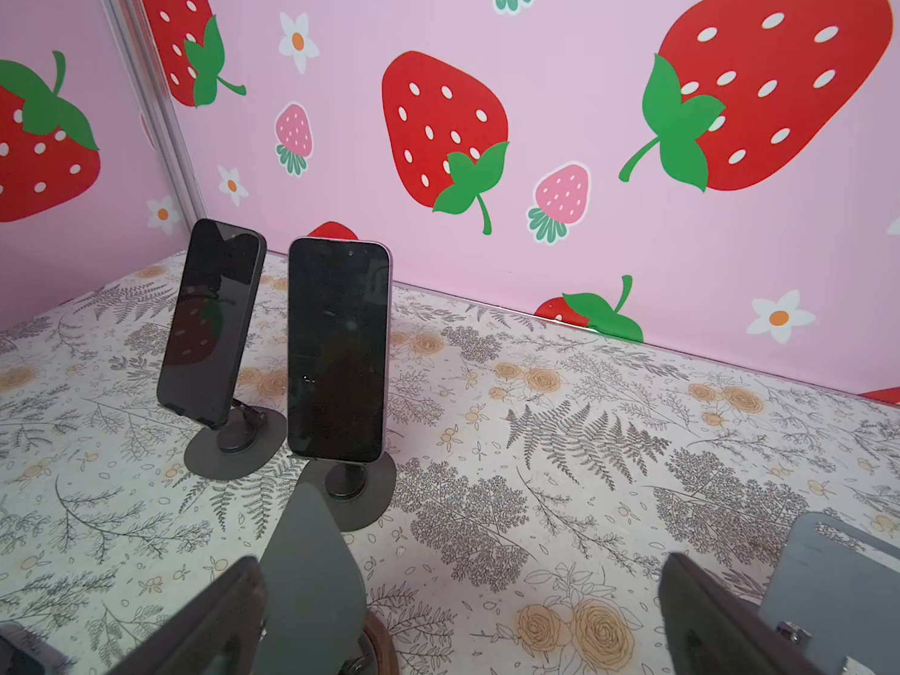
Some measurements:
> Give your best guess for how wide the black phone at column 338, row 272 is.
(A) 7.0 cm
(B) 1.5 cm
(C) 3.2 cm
(A) 7.0 cm
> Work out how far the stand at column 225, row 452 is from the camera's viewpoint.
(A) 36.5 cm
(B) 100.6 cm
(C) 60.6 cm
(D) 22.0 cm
(A) 36.5 cm
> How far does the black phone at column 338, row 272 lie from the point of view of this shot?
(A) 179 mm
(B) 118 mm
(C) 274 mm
(C) 274 mm
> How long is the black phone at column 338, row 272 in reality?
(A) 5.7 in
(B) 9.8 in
(A) 5.7 in
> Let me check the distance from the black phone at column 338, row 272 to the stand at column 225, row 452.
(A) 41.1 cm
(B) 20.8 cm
(B) 20.8 cm
